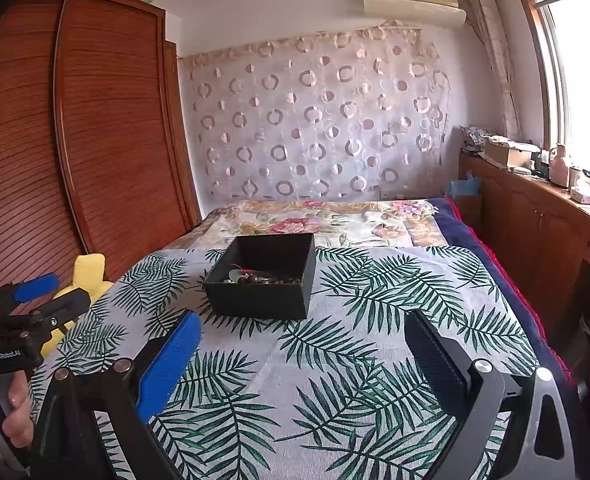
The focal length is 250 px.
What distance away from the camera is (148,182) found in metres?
1.09

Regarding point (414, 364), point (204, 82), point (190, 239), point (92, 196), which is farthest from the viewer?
point (204, 82)

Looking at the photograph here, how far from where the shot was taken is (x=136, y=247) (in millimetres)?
1015

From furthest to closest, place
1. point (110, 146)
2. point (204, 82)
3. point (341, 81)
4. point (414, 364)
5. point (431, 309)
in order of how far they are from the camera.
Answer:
point (204, 82)
point (341, 81)
point (110, 146)
point (431, 309)
point (414, 364)

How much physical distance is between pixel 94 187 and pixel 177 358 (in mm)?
1043

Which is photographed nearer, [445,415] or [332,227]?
[445,415]

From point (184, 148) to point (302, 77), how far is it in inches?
49.22

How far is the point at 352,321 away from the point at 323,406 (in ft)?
0.38

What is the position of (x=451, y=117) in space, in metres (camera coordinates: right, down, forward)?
(1.313, -1.045, 1.636)

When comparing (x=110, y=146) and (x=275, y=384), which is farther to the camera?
(x=110, y=146)

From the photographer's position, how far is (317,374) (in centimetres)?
22.3

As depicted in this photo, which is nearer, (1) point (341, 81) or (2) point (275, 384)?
(2) point (275, 384)

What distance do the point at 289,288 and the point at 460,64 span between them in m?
2.38

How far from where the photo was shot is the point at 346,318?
28.7 centimetres

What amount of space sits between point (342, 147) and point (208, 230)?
4.397 feet

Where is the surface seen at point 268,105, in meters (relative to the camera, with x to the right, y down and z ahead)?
(-0.232, -1.143, 1.909)

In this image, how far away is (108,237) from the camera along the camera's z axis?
33.16 inches

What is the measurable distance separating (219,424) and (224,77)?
2377 millimetres

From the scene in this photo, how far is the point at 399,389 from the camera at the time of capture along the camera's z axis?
0.19 m

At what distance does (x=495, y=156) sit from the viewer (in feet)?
4.05

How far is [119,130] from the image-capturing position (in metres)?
0.85

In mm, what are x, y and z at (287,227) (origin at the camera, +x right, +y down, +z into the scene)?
(-40, -66, 1286)

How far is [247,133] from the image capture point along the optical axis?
6.730 feet
